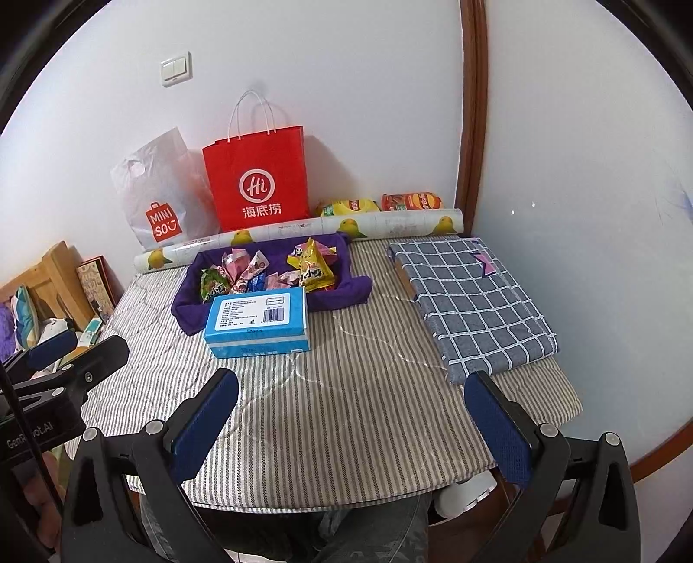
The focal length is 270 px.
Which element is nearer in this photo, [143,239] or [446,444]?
[446,444]

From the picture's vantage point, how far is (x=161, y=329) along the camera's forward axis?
1.391 ft

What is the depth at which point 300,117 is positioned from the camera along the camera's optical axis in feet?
1.839

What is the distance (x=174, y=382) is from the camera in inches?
13.22

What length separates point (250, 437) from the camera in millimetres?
286

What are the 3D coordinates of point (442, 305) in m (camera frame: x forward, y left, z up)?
(0.412, -0.145, -0.018)

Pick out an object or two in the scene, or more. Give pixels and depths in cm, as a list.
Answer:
- folded checked cloth (472, 299): 43.7 cm

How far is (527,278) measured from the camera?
56.8 cm

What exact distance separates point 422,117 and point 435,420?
0.723m

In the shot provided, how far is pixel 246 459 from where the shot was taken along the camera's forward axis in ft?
0.860

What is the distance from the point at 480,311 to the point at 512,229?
334mm

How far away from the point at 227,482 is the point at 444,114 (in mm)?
919

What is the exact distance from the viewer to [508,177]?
0.555m

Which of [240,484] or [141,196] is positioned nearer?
[240,484]

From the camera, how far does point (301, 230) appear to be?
0.584m

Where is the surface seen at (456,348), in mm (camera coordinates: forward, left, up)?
(354, -148, -76)

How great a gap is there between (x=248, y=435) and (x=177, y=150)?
59.8 centimetres

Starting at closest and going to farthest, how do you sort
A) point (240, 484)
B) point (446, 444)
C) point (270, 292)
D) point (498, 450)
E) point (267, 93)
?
point (498, 450), point (240, 484), point (446, 444), point (270, 292), point (267, 93)
